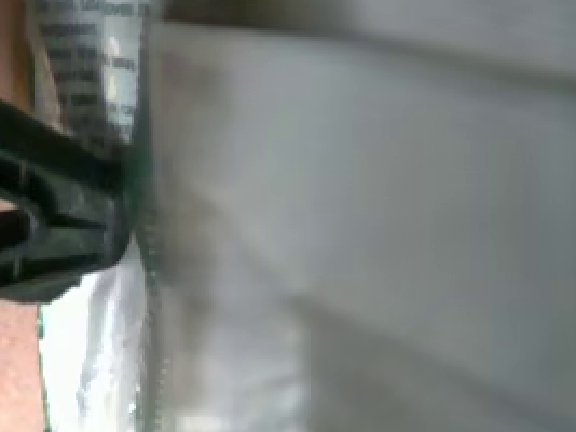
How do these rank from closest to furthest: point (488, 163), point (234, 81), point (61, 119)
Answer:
point (488, 163)
point (234, 81)
point (61, 119)

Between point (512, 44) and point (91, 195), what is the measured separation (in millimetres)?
62

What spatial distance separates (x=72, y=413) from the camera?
0.14 m

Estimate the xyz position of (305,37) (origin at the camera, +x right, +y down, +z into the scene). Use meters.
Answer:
(0.002, -0.021, 0.087)

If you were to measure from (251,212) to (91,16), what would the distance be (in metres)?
0.04

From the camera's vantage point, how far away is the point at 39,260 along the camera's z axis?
4.24 inches

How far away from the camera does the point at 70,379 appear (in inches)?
5.56

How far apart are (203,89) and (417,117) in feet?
0.11

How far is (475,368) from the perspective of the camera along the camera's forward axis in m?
0.08

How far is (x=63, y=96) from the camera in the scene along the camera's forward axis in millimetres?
121

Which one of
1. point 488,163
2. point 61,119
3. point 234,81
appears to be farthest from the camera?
point 61,119

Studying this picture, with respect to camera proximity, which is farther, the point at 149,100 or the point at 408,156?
the point at 149,100

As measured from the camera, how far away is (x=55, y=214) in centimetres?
10.4

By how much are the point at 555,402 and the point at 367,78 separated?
3.9 centimetres

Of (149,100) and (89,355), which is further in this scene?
(89,355)

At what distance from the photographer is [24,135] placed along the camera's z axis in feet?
0.33

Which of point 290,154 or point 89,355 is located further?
point 89,355

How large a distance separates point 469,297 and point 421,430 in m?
0.02

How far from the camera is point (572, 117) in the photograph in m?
0.07

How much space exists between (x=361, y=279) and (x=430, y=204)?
0.55 inches

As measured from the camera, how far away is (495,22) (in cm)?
7.1

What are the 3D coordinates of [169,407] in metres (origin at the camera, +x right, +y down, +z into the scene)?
(-0.020, 0.033, 0.117)

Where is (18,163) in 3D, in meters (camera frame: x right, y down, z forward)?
(-0.039, -0.008, 0.097)
